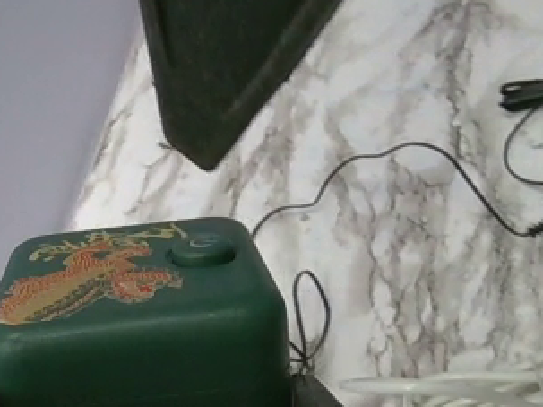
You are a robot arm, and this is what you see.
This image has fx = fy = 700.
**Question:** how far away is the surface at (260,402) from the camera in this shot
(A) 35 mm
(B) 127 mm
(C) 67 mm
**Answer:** (B) 127 mm

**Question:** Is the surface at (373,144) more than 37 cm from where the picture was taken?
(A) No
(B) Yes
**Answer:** (B) Yes

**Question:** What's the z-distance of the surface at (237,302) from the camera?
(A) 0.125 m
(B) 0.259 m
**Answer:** (A) 0.125 m

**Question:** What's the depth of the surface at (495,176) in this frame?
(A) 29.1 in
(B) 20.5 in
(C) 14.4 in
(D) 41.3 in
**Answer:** (B) 20.5 in

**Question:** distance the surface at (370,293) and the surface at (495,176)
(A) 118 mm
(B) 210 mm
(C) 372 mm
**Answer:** (A) 118 mm

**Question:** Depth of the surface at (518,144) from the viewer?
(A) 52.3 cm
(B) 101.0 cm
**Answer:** (A) 52.3 cm

